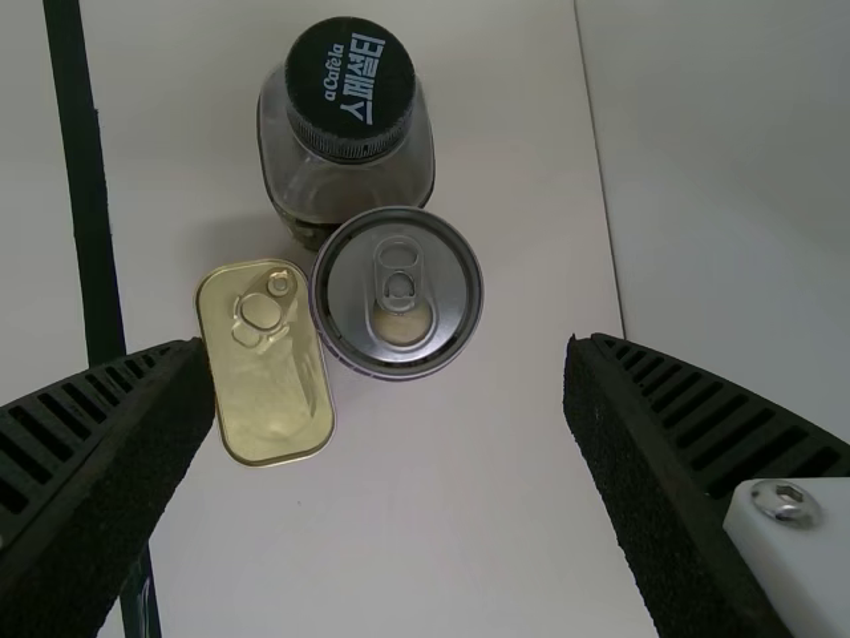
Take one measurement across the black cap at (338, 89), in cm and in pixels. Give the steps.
True size ≈ 3.7 cm
Endpoints: (287, 89), (415, 89)
Size in the image = 415 − 287 = 128 px
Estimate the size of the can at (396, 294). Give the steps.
True size ≈ 5.5 cm
Endpoints: (396, 206), (396, 379)
Size in the image = 379 − 206 = 173 px
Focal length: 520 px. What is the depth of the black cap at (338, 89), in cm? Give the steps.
Depth = focal length × true size / size in the image = 520 × 3.7 / 128 = 15.0 cm
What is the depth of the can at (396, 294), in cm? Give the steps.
Depth = focal length × true size / size in the image = 520 × 5.5 / 173 = 16.5 cm
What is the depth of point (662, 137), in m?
0.284
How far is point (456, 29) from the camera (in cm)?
33.0
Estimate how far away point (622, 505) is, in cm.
8.6
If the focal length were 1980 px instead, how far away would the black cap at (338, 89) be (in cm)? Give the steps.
Depth = focal length × true size / size in the image = 1980 × 3.7 / 128 = 57.2 cm
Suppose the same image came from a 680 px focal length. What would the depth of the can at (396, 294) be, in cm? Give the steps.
Depth = focal length × true size / size in the image = 680 × 5.5 / 173 = 21.6 cm
